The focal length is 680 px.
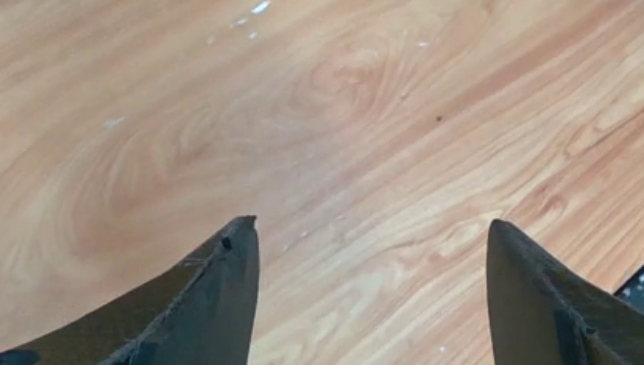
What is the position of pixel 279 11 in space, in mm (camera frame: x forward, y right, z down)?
(297, -18, -75)

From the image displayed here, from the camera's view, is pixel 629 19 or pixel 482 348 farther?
pixel 629 19

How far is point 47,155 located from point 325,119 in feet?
0.37

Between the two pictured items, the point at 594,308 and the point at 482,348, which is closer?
the point at 594,308

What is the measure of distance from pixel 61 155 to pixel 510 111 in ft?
0.67

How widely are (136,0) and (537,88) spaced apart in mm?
196

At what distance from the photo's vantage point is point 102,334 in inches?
3.43

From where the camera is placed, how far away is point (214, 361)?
0.11 metres

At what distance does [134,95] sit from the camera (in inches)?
10.83

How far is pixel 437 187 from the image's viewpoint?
0.31 meters

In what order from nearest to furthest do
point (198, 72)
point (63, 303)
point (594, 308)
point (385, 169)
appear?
point (594, 308) → point (63, 303) → point (198, 72) → point (385, 169)

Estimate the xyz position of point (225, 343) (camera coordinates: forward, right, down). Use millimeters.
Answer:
(114, -16, 27)

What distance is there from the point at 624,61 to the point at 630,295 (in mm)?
126

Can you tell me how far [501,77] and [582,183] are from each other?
0.231 feet

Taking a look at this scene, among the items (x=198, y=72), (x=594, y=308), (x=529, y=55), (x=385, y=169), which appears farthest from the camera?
(x=529, y=55)

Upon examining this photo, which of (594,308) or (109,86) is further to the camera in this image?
(109,86)

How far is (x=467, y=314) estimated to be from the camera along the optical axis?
1.027 feet

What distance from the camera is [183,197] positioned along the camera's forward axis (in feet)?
0.91

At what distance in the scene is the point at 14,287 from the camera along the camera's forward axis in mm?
257

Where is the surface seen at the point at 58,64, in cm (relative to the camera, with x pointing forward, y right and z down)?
(26.7, -10.1, -4.6)

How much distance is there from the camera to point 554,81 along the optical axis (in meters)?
0.34

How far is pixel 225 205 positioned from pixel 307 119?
0.05 metres

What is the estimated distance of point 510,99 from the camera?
330 millimetres
